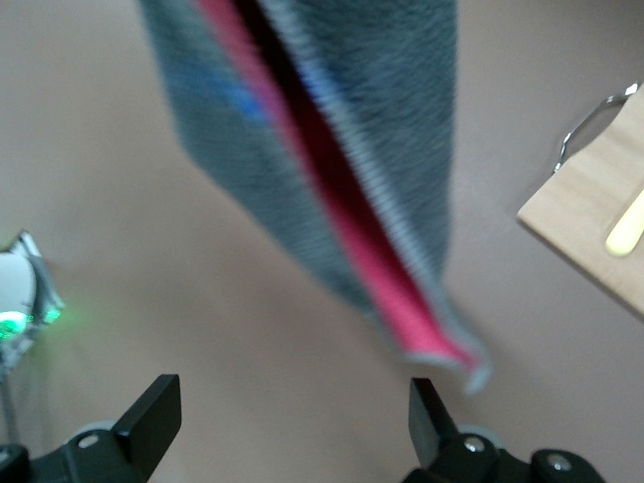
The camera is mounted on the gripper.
The arm's lateral step to align the jaws with the cloth at pixel <342, 170> is 19 mm right.
Measured along the approach axis, the fingertips are short of the cloth at pixel <342, 170> by 10 mm.
In the tool frame, the up-or-down offset from the tool line to the cloth at pixel <342, 170> is 90 mm up.
